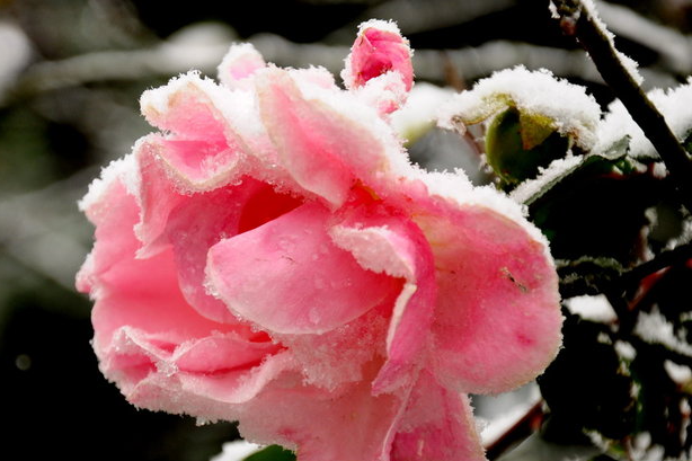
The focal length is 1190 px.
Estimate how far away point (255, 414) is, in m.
0.229
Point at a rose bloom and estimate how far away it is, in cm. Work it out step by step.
Position in the image: (317, 277)
Endpoints: (141, 106), (484, 458)
Size in pixels = √((484 − 141)² + (458 − 106)²) = 491 px
Actual size ≈ 9.0 cm
Depth = focal length × actual size / size in pixels = 1190 × 9.0 / 491 = 21.8 cm
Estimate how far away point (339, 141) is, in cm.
20.4
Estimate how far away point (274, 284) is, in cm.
20.9
